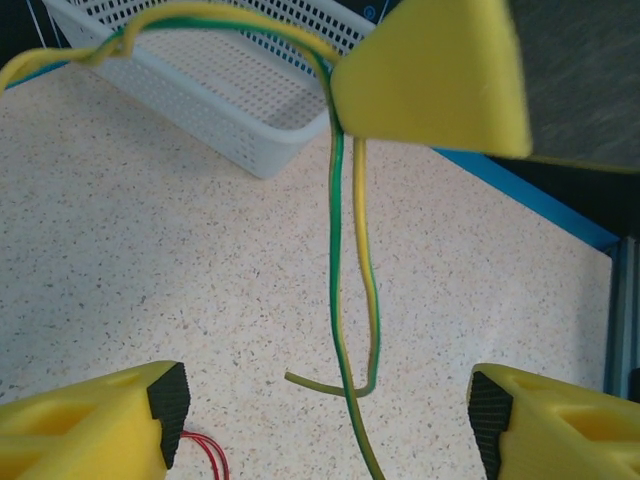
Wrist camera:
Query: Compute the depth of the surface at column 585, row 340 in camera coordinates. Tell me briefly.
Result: It's about 42.5 centimetres away.
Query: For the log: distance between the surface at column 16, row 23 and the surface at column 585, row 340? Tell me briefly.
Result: roughly 71.2 centimetres
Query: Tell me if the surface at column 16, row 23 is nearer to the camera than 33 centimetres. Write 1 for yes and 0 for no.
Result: 0
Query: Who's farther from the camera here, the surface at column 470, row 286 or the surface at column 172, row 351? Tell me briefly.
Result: I think the surface at column 470, row 286.
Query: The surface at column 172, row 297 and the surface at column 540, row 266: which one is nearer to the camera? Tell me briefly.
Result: Pretty sure it's the surface at column 172, row 297.
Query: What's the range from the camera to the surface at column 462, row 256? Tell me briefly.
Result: Roughly 45.0 centimetres from the viewpoint.
